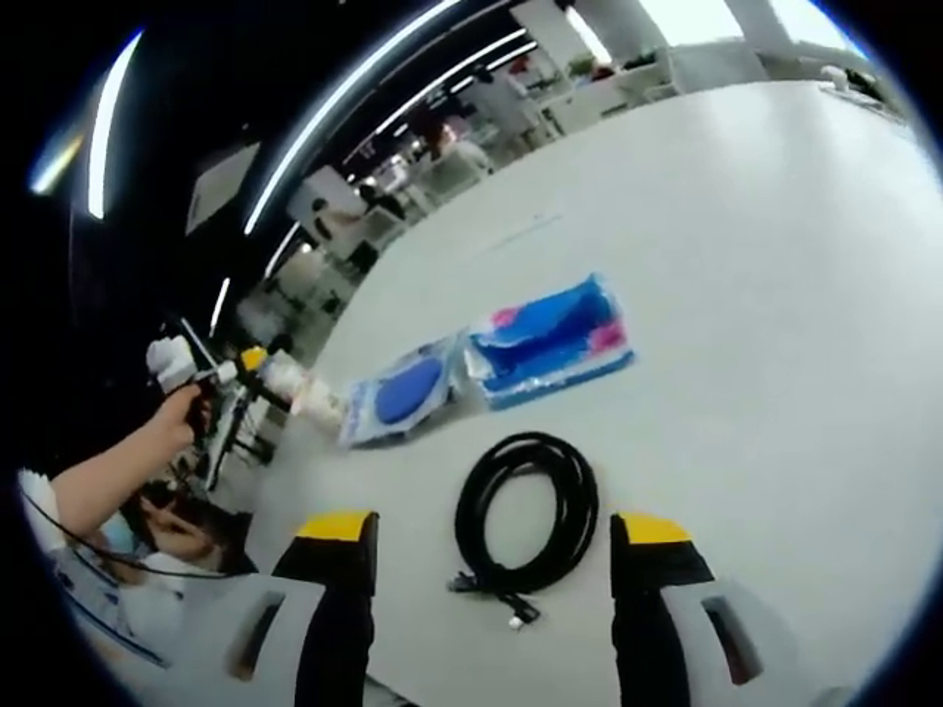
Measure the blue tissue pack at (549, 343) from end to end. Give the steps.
Actual size ~ 13.8 cm
Edges: (468, 375), (622, 315)
Apparent size = sqrt((622 - 468)**2 + (375 - 315)**2) = 165 px
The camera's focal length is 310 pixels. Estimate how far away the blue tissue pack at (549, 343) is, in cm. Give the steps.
Distance = focal length * actual size / apparent size = 310 * 13.8 / 165 = 25.9 cm
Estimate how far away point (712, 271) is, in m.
0.199
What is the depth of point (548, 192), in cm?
49.8
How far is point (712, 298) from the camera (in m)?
0.188
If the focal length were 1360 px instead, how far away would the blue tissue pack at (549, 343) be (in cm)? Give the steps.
Distance = focal length * actual size / apparent size = 1360 * 13.8 / 165 = 113.7 cm
